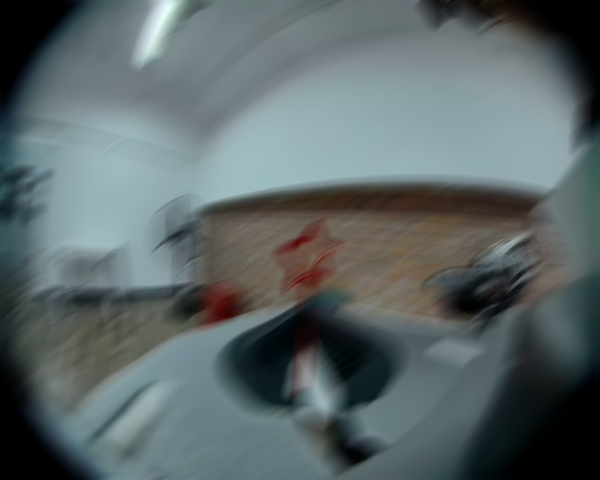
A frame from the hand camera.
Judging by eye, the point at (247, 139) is 1180 millimeters from the camera.
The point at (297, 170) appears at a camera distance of 820 millimeters.
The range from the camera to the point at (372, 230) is 703 millimeters.
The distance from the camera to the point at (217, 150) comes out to 1594 millimeters.
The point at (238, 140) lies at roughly 1285 millimeters from the camera.
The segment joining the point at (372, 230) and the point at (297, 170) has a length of 562 millimeters.
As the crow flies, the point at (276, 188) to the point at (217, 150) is 1495 millimeters.
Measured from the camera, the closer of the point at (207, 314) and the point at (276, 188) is the point at (276, 188).
